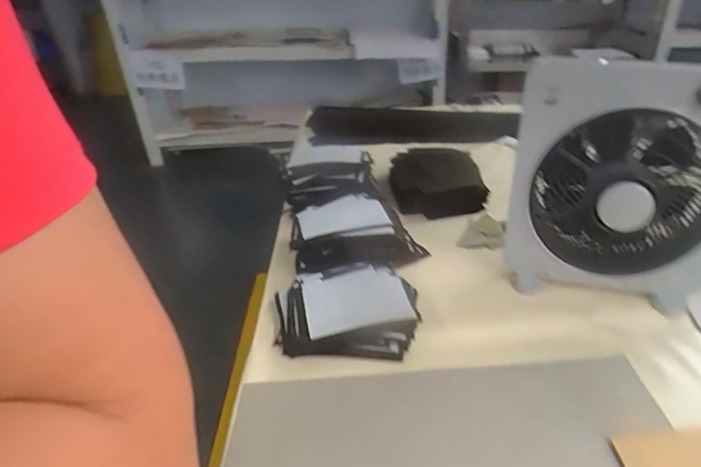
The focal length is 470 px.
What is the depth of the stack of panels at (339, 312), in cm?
74.3
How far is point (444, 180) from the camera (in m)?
1.048
